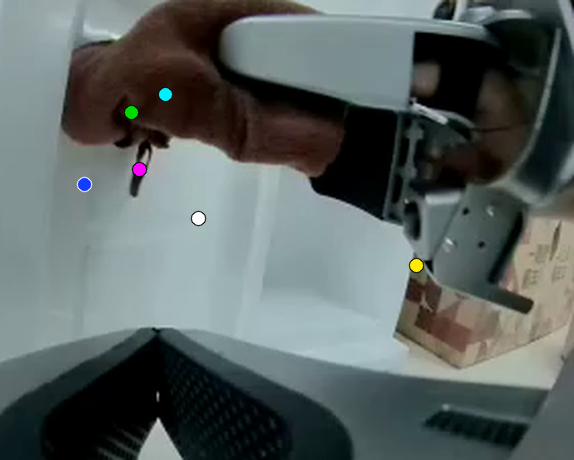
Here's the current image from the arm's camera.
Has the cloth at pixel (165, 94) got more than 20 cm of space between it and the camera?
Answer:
No
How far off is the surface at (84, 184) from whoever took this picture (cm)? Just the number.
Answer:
13.2
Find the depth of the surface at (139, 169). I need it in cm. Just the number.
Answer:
17.3
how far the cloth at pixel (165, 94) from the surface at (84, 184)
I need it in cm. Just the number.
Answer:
6.8
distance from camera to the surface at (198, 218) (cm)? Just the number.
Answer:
26.9
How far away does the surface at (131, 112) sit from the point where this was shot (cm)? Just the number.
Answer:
10.9
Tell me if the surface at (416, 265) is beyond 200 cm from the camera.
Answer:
No
